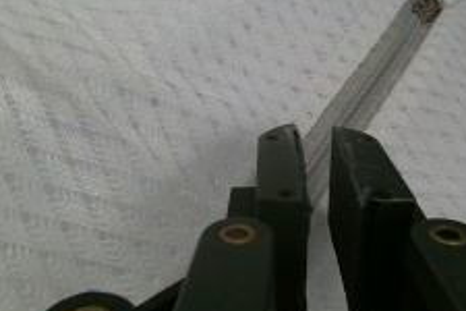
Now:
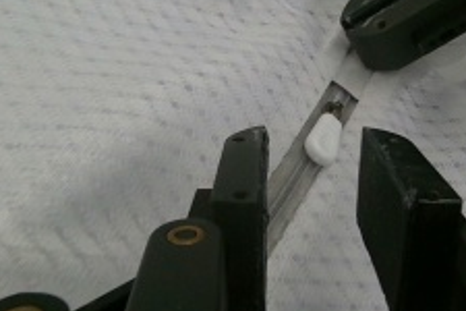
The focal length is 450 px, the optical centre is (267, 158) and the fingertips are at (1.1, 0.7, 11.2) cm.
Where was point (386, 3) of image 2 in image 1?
out of view
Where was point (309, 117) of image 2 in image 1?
[396, 15]
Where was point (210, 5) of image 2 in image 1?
out of view
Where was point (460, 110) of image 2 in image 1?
out of view
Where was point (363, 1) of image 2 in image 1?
out of view
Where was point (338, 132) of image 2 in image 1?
[424, 34]
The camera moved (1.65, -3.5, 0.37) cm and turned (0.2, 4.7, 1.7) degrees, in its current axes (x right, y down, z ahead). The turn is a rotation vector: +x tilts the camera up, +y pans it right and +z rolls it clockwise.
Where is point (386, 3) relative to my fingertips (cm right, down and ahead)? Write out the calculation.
Match in image 1: out of view, so can't triangulate
Estimated depth ≈ 14.5 cm
Right of the camera = (x - centre x) * depth / focal length = (386 - 267) * 14.5 / 450 = 3.8 cm
Down from the camera = (y - centre y) * depth / focal length = (3 - 158) * 14.5 / 450 = -5.0 cm
Offset = (right, down, depth) - fingertips = (3.8, -5.0, 14.5) - (1.1, 0.7, 11.2) = (2.7, -5.7, 3.3) cm
Would the fingertips close on that exact spot? no
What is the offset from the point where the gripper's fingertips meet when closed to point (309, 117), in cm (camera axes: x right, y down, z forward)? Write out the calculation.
Match in image 1: (396, 15)
Lens distortion: small
With the camera's turn undone = (396, 15) rotated by (-0.2, -4.7, -1.7) degrees = (353, 16)
Disparity in y = 16 - 117 = -101 px
Pixels from centre = 16 - 158 = -142 px
Depth = (focal length * move down - pixels from centre * move ahead) / disparity = (450 * (-3.5) - (-142) * 0.37) / (-101) = (-1575 - (-52.54)) / (-101) = -1522.46 / (-101) = 15.1 cm
Right of the camera = (x - centre x) * depth / focal length = (309 - 267) * 15.1 / 450 = 1.4 cm
Down from the camera = (y - centre y) * depth / focal length = (117 - 158) * 15.1 / 450 = -1.4 cm
Offset = (right, down, depth) - fingertips = (1.4, -1.4, 15.1) - (1.1, 0.7, 11.2) = (0.3, -2.1, 3.9) cm
Would the fingertips close on that exact spot? no
